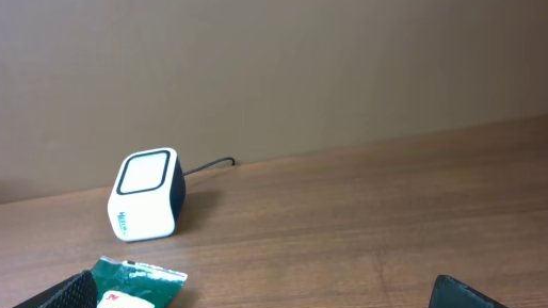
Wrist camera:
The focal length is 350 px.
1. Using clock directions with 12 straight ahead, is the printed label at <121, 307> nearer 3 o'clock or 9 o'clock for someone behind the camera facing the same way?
9 o'clock
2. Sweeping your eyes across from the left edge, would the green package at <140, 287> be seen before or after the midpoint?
Before
